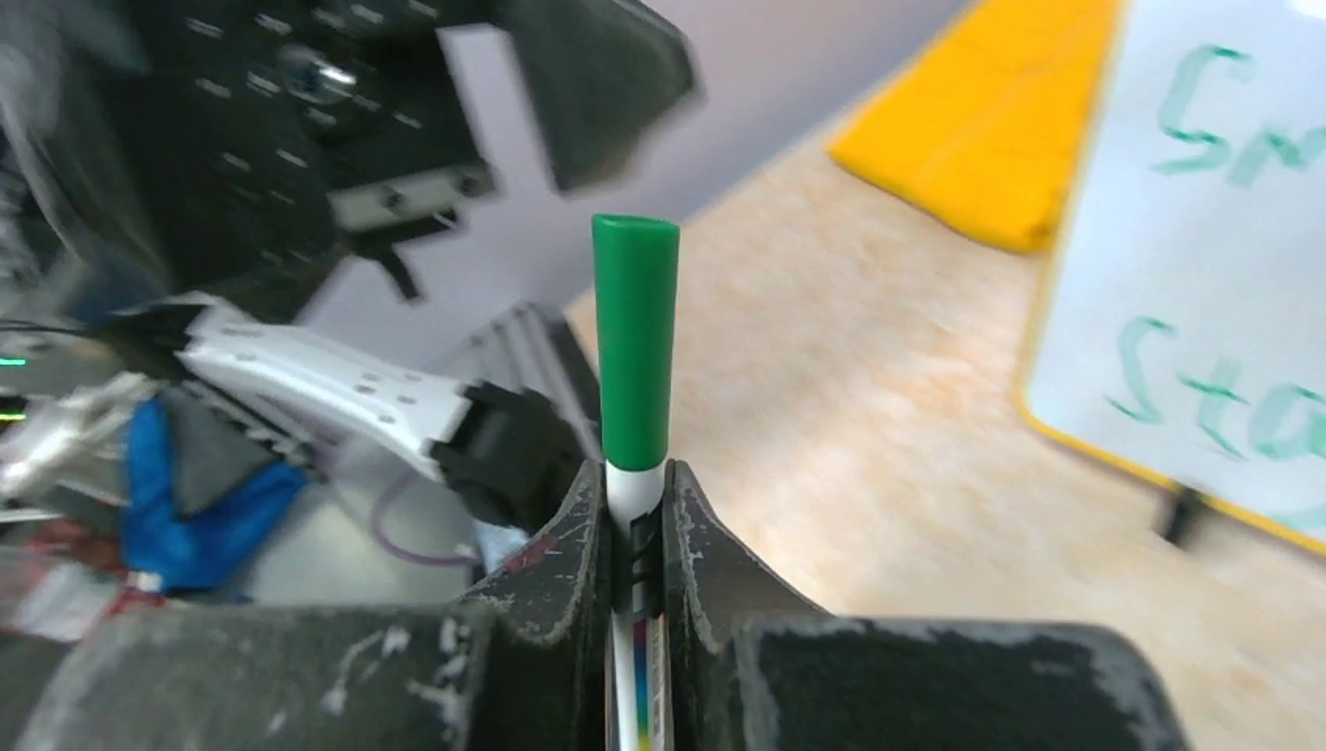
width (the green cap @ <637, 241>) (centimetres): 1.1
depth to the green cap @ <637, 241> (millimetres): 93
